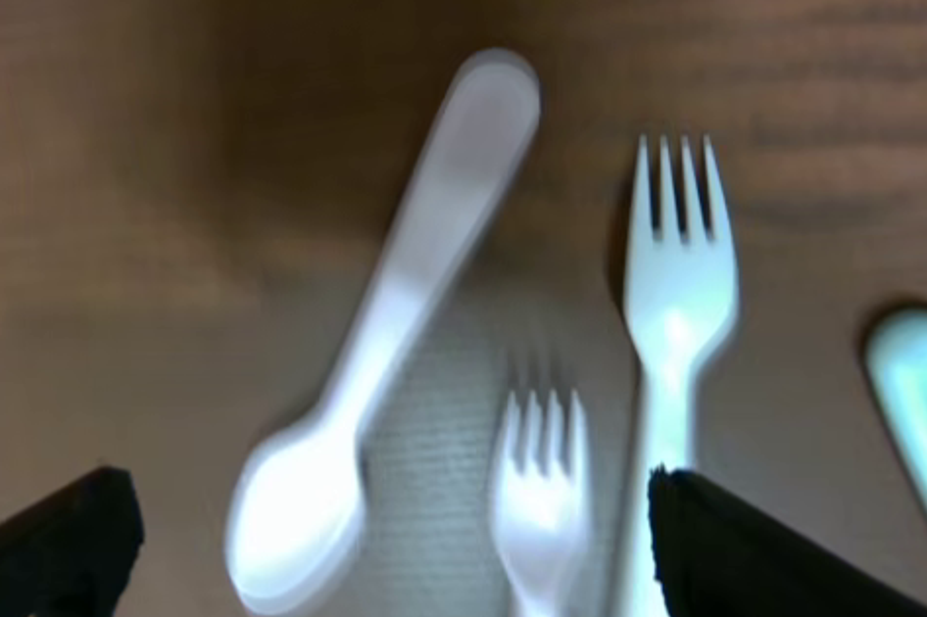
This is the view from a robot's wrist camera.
Question: Scanning this photo from top to bottom, which of the handle seen at (488, 114) or the fork seen at (541, 480) do you reach last?
Answer: The fork.

Question: Drawing a vertical divider line midway between the fork seen at (541, 480) and the spoon seen at (296, 510), which side of it is the spoon seen at (296, 510) on, left or right?
Answer: Left.

Question: If this camera image were flipped horizontally once, which side of the spoon seen at (296, 510) would the handle seen at (488, 114) be on: right or left?
Answer: Left.

Question: Sweeping upward from the bottom border of the picture, would the fork seen at (541, 480) be reached after the handle seen at (488, 114)?
Answer: No.

